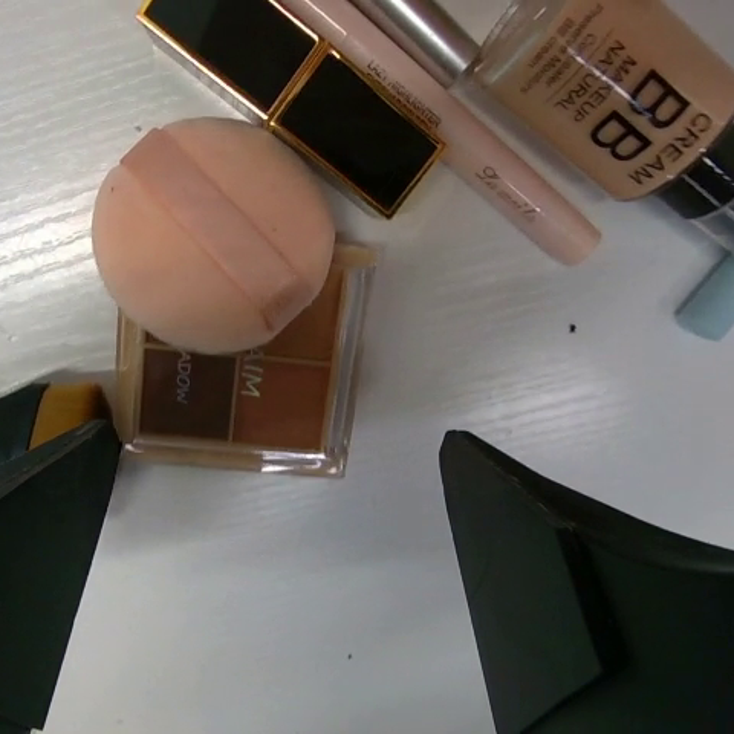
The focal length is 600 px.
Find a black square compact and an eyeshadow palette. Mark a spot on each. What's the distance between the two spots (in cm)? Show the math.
Black square compact: pixel (280, 75), depth ~ 13.6 cm
Eyeshadow palette: pixel (266, 409), depth ~ 17.2 cm
Offset across the image ~ 7.8 cm
Depth offset = 17.2 - 13.6 = 3.6 cm
Total distance = sqrt(offset across the image**2 + depth offset**2) = sqrt(7.8**2 + 3.6**2) = 8.6 cm
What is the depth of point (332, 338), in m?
0.169
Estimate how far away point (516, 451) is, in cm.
18.7
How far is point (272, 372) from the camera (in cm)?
16.9
